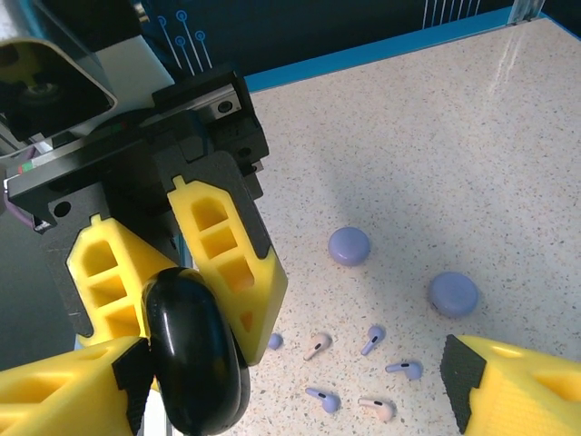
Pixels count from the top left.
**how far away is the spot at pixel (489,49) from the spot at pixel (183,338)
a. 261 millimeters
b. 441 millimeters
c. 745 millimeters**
c. 745 millimeters

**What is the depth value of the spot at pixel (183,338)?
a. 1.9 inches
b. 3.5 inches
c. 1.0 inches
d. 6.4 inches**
b. 3.5 inches

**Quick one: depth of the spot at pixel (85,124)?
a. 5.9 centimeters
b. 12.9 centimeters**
b. 12.9 centimeters

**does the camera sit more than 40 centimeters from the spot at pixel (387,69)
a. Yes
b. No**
a. Yes

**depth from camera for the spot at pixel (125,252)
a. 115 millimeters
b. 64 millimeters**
a. 115 millimeters

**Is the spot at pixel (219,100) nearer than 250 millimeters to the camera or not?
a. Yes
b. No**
a. Yes

